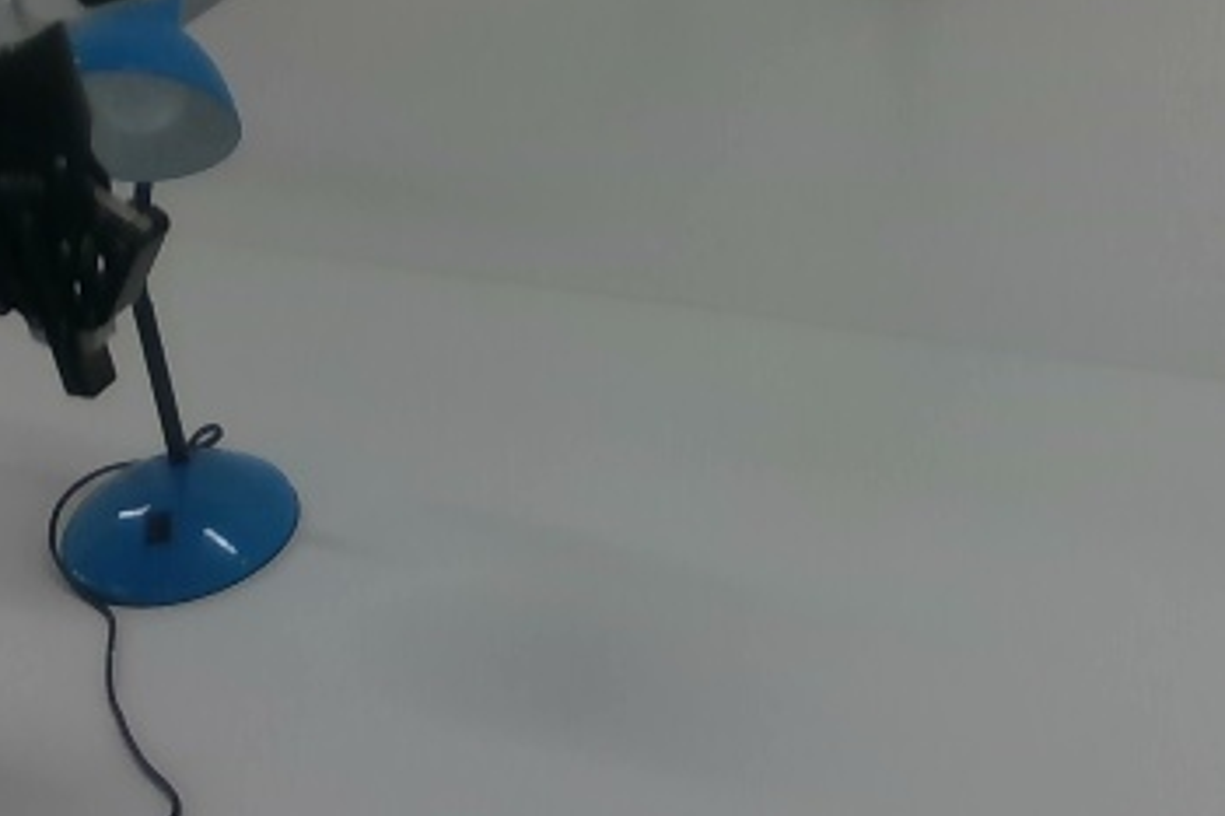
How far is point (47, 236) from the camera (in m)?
0.933
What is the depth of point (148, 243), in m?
0.936
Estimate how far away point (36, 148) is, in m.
0.902
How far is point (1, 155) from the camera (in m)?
0.897
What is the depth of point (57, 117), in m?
0.906
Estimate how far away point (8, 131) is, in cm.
89.4
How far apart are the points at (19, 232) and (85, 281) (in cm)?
4.8
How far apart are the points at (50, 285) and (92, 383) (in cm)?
5.9
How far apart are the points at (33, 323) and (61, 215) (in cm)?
6.7
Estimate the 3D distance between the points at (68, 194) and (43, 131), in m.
0.032
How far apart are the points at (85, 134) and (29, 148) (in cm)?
3.1
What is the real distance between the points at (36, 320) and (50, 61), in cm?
13.2
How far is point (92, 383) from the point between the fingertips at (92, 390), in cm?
1.3
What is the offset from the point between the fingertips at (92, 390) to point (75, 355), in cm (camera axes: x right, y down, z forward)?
-0.2, -1.6, -2.4
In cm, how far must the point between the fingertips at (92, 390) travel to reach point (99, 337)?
3.1
